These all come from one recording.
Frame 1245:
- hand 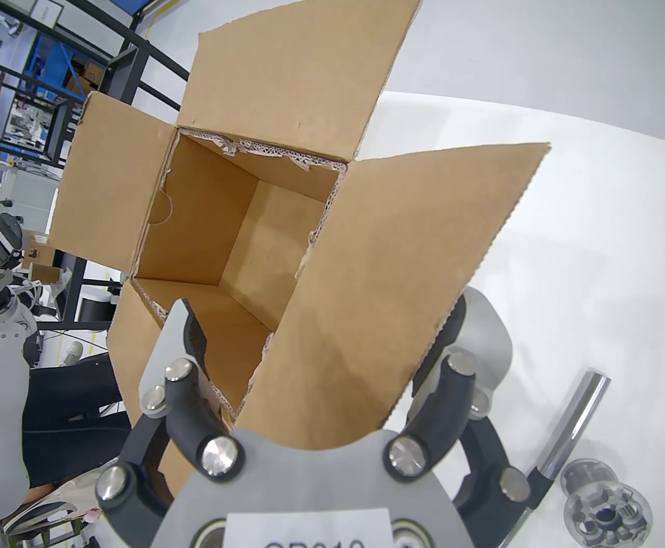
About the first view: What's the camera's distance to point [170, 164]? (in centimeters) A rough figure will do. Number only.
34
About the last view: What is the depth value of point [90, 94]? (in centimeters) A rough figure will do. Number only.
29
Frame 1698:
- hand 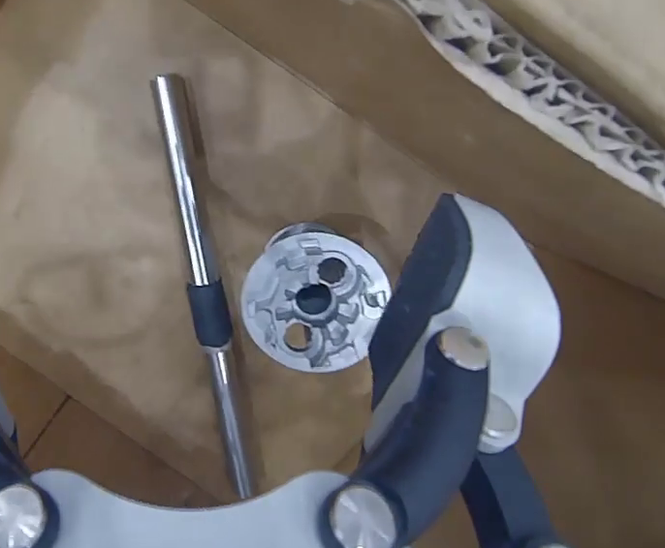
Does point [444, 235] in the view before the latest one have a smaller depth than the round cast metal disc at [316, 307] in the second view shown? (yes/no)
Yes
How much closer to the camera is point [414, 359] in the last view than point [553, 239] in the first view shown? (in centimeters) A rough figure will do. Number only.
14
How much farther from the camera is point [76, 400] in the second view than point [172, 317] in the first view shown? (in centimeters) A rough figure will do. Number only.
16
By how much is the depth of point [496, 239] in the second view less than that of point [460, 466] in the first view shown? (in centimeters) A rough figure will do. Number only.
16
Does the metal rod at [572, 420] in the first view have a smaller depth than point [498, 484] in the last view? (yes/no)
No
